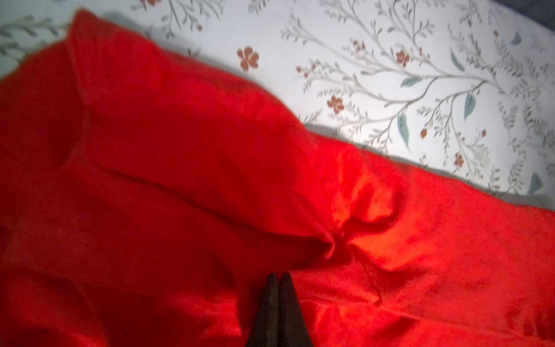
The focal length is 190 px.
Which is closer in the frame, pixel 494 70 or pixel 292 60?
pixel 292 60

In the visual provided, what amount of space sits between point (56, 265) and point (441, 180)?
26.2 cm

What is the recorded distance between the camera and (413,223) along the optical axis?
15.3 cm

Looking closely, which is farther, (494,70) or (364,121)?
(494,70)

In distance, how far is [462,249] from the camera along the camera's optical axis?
0.17 m

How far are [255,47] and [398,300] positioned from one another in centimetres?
20.3

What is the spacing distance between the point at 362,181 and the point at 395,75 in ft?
0.35

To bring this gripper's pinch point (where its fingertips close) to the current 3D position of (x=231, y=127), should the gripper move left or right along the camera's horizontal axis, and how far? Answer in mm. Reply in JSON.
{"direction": "left", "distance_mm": 28}

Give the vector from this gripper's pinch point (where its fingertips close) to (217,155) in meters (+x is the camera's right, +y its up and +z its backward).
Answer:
(-0.035, 0.061, -0.021)

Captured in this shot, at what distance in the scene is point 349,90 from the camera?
162 mm

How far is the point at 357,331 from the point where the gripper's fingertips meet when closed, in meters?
0.09

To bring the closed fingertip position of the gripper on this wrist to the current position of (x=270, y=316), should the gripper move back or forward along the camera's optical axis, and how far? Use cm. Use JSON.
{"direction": "back", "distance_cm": 2.6}

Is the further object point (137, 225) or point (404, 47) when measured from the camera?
point (404, 47)

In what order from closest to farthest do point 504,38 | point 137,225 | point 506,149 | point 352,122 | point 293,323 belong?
point 293,323
point 137,225
point 352,122
point 506,149
point 504,38

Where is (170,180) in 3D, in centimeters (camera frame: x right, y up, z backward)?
(-5.9, -0.3, -10.8)

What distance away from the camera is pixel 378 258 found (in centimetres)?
14.5

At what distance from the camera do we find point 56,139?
10.1 centimetres

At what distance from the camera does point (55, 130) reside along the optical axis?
3.97 inches

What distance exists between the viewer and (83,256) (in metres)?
0.09

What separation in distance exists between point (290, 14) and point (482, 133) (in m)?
0.22

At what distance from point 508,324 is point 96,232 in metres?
0.32

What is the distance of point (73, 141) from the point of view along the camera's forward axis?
0.10 metres

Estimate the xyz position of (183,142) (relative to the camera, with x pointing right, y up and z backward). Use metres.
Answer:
(-0.054, 0.017, -0.111)

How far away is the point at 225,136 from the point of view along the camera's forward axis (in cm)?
11.8

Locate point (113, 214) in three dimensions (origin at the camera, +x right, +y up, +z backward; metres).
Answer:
(-0.085, -0.020, -0.101)

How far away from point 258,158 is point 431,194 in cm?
15.0

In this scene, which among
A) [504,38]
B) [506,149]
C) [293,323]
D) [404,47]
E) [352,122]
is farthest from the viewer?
[504,38]
